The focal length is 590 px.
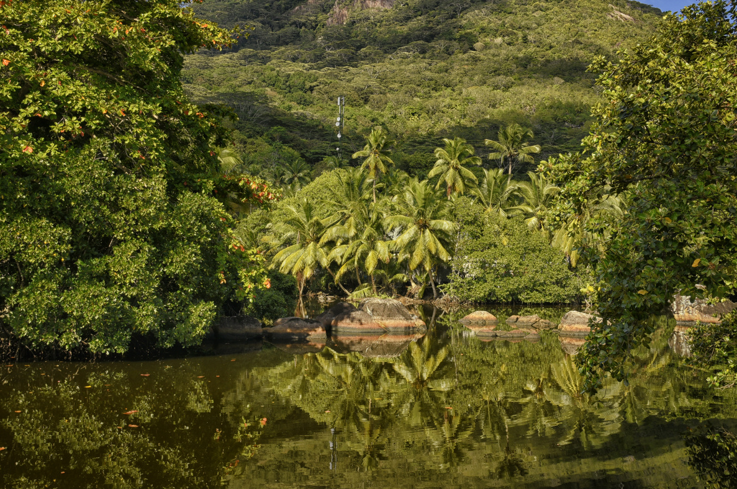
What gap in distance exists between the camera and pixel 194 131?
690 inches

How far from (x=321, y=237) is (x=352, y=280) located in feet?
38.1

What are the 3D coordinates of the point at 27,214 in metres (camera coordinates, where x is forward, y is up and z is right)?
(14.30, 0.74, -8.30)

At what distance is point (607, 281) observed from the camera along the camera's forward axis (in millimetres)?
5856

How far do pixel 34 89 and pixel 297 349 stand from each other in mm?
12218

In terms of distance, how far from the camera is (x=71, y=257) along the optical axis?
1606cm

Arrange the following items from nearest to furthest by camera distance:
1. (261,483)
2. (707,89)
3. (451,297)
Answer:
(707,89) < (261,483) < (451,297)

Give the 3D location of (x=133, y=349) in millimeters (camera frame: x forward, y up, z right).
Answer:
(18586, -3288, -7364)

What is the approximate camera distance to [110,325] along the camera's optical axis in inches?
602

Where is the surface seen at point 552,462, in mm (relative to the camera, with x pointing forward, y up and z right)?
(8958, -3283, 2773)

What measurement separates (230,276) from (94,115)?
8.34m

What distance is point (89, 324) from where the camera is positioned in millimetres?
14986

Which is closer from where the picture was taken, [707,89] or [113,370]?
[707,89]

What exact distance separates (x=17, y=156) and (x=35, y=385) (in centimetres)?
517

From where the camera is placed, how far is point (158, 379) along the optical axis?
14.5 m

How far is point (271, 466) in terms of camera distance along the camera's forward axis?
337 inches

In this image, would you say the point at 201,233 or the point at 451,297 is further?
the point at 451,297

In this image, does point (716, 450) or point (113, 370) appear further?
point (113, 370)

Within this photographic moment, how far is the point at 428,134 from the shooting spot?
77.5 meters

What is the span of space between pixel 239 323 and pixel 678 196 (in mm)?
20169

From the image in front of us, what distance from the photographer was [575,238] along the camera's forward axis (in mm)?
7489

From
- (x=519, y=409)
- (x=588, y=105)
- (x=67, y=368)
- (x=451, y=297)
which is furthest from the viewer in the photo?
(x=588, y=105)

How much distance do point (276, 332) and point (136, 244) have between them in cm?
1032
